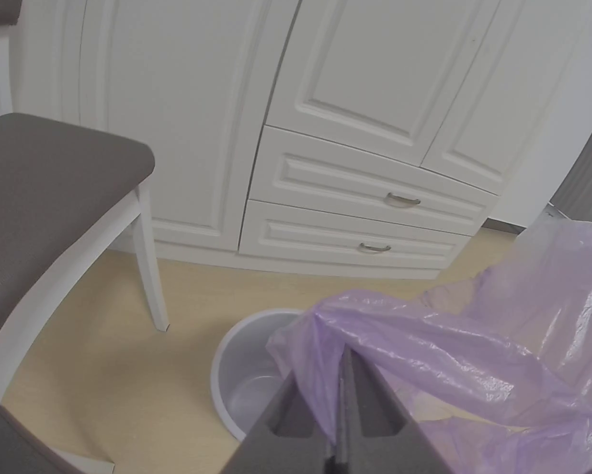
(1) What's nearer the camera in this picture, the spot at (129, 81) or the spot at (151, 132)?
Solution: Of the two, the spot at (129, 81) and the spot at (151, 132), the one nearest the camera is the spot at (129, 81).
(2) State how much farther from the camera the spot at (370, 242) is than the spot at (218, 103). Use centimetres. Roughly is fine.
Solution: Along the optical axis, the spot at (370, 242) is offset behind the spot at (218, 103) by 30 centimeters.
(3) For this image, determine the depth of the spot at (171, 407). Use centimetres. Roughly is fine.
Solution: Relative to the camera, the spot at (171, 407) sits at a depth of 43 centimeters.
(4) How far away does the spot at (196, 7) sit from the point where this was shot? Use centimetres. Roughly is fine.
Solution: The camera is separated from the spot at (196, 7) by 31 centimeters.
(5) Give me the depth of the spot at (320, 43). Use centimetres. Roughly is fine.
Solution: The spot at (320, 43) has a depth from the camera of 37 centimeters.
